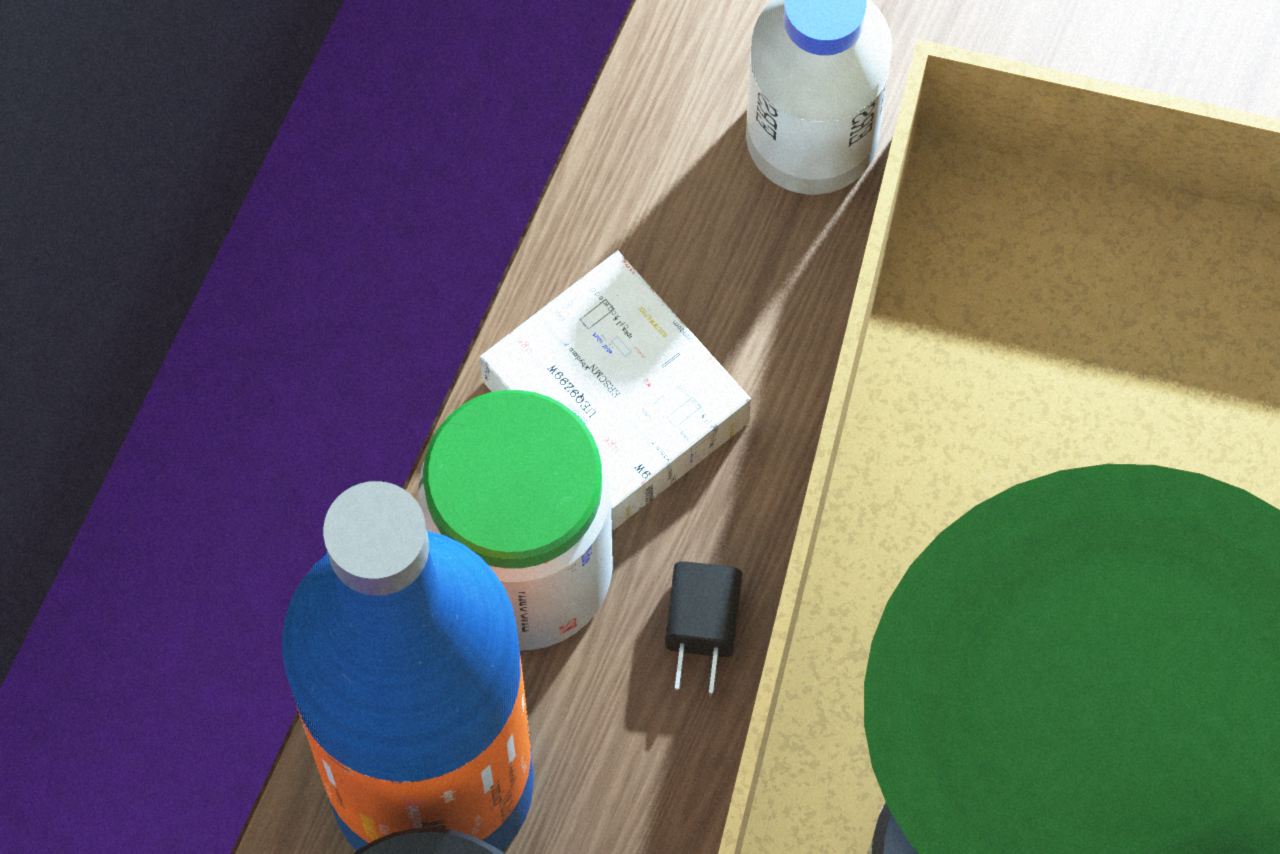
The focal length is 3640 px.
From the look of it, the jar @ 525,506 is 1.27 meters from the camera.
The box @ 624,380 appears at a camera distance of 1.37 meters.
The range from the camera to the bottle @ 816,92 is 1.35 meters.
The point at 633,325 appears at a camera distance of 1.38 meters.
The estimated depth of the point at 426,492 from the camera is 1.27 meters.
The camera sees the point at 49,162 at a depth of 1.87 meters.
